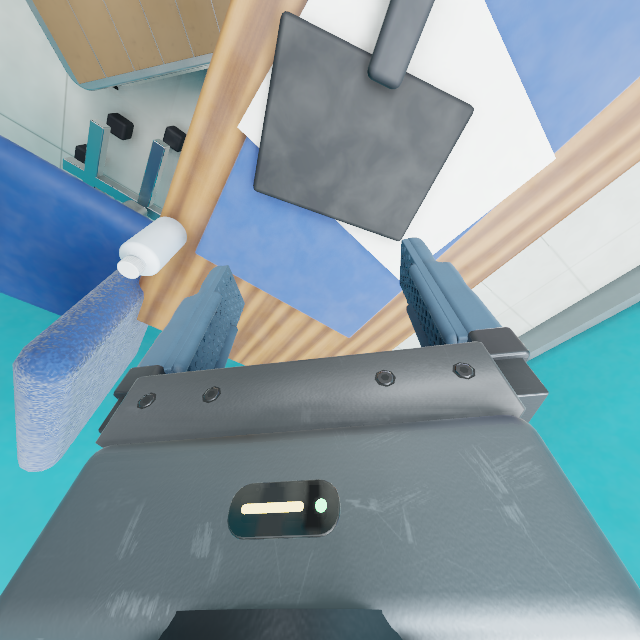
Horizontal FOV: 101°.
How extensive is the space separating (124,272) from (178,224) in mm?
125

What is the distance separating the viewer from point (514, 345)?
7.3cm

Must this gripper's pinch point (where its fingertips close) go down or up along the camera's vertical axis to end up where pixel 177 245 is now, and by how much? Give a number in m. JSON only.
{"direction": "up", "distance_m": 0.090}

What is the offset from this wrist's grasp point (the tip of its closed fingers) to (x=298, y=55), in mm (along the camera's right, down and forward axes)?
(-21, -259, 130)

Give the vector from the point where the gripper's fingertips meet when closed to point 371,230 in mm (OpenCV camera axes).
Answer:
(82, -113, 254)

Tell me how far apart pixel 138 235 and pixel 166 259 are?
44 mm

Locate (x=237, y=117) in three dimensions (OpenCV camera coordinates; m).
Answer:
(-0.107, -0.263, 0.339)

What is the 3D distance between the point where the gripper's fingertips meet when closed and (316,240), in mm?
302

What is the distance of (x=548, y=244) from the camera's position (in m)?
1.229

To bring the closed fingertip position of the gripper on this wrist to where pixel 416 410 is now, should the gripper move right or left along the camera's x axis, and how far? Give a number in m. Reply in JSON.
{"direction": "right", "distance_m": 0.022}

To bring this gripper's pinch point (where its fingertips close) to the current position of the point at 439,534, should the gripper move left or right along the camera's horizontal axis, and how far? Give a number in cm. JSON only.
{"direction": "right", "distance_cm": 2.0}

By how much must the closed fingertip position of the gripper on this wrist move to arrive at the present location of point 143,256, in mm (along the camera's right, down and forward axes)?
(-234, -58, 198)

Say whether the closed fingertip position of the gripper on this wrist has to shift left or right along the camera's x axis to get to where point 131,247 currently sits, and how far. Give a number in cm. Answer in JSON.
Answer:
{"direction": "left", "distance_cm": 24.6}

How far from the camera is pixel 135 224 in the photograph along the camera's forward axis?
60.6 centimetres

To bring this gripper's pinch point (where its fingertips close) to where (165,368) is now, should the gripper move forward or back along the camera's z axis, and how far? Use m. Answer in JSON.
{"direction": "back", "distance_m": 0.061}

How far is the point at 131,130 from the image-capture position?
933mm

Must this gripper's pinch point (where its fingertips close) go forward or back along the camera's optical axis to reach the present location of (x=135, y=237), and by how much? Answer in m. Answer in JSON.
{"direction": "forward", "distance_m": 0.203}

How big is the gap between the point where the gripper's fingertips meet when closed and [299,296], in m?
0.359

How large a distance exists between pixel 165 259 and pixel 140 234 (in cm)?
4.3

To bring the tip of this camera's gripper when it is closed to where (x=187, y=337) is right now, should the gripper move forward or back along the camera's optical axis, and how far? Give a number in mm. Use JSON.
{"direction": "back", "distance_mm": 49}
